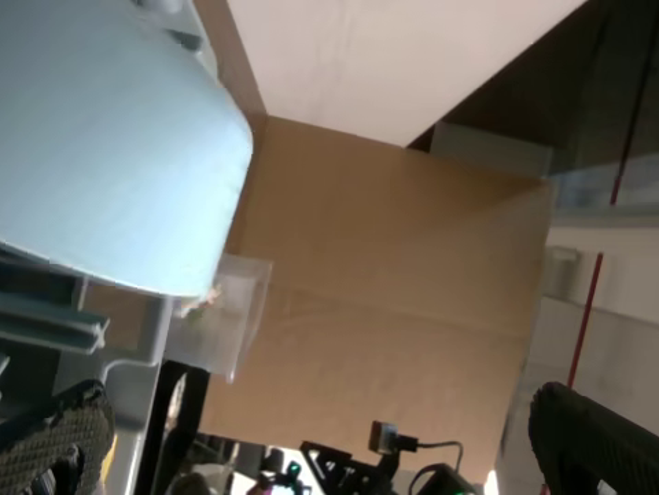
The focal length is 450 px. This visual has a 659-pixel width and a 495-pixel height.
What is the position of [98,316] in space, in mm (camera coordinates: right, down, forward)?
(-75, 22, 141)

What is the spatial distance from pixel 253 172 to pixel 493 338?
0.743 metres

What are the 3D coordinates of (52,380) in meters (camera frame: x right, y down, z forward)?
(-0.119, 0.057, 0.187)

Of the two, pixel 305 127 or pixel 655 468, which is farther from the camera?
pixel 305 127

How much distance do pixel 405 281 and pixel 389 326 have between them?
0.123 meters

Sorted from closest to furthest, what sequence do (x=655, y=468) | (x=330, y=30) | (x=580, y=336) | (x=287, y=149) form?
(x=655, y=468) → (x=330, y=30) → (x=287, y=149) → (x=580, y=336)

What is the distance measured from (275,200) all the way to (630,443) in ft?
3.510

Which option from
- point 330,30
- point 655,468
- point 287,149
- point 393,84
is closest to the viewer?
point 655,468

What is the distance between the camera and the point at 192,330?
1.769ft

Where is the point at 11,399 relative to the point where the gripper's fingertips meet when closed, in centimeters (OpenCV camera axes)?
(-13.3, 3.1, 9.1)

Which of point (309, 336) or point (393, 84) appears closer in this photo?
point (393, 84)

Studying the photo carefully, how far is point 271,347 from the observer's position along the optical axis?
113.2cm

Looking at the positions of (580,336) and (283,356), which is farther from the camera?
(580,336)

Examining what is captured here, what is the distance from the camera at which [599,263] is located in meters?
3.048

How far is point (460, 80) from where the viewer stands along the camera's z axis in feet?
2.113

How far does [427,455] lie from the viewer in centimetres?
64.7

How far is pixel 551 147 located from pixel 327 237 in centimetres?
65.9

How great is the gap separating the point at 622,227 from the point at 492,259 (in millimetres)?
934

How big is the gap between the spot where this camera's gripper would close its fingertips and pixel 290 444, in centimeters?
115.5

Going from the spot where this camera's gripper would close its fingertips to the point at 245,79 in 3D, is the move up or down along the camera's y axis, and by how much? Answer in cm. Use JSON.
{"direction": "up", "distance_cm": 31.8}

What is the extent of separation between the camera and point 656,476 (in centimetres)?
6.2

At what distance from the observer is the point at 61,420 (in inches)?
3.04

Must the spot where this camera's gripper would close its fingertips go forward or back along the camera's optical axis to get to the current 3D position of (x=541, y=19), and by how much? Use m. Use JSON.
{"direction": "forward", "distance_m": 0.357}

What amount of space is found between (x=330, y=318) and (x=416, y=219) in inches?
13.07

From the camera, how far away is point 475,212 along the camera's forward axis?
1.139 m

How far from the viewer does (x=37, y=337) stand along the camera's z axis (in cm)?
13.6

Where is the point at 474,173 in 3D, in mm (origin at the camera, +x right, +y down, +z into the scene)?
(364, -185, 1136)
